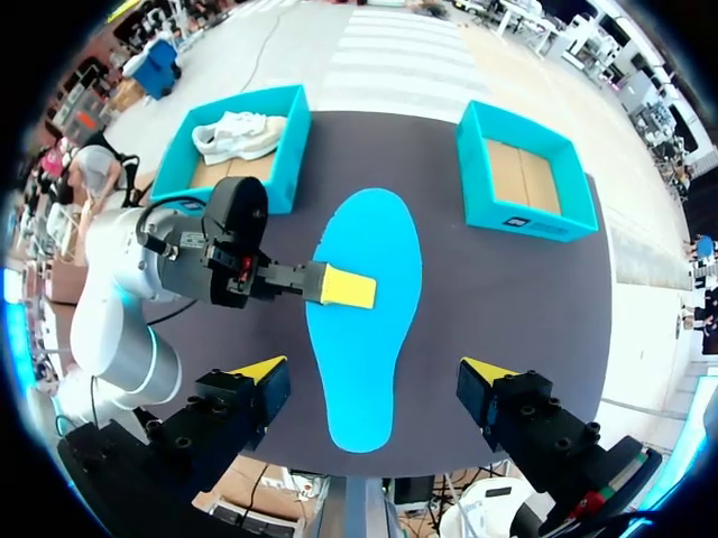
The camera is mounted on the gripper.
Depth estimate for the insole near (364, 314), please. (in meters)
About 0.172 meters.

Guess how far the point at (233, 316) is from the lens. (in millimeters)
About 474 millimeters.

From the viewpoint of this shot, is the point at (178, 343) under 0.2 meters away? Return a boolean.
False

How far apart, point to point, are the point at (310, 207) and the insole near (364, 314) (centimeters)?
About 41.0 centimeters.

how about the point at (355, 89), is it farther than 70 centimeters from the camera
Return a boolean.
True

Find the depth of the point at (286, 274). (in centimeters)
About 15.0 centimeters.

